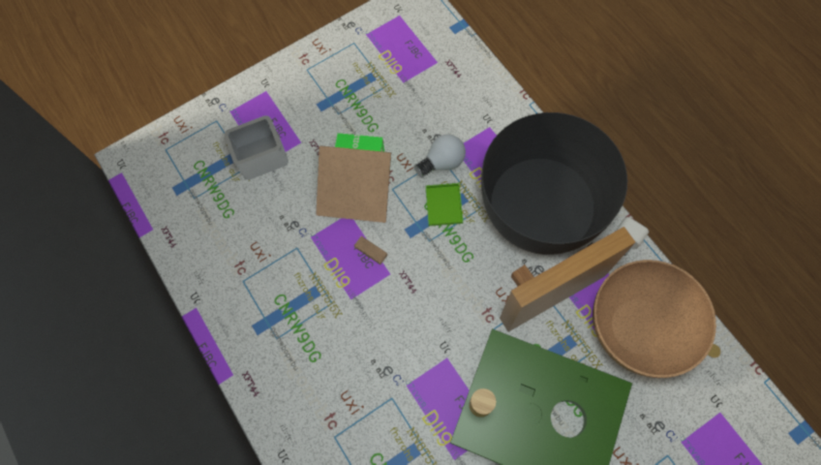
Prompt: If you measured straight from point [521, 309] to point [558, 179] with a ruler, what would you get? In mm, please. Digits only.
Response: 302

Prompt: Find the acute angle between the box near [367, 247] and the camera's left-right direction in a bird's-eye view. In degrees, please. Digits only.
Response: 35

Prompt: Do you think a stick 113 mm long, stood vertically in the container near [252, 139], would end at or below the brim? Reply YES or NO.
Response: NO

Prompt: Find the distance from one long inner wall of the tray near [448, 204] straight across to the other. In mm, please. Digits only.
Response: 52

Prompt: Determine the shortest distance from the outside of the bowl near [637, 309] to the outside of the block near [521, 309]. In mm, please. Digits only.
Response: 7

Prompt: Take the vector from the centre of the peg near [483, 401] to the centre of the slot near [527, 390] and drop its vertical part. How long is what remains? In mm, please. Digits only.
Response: 70

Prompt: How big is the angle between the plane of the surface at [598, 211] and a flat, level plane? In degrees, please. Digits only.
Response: 68

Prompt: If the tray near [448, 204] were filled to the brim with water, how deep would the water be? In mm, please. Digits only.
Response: 8

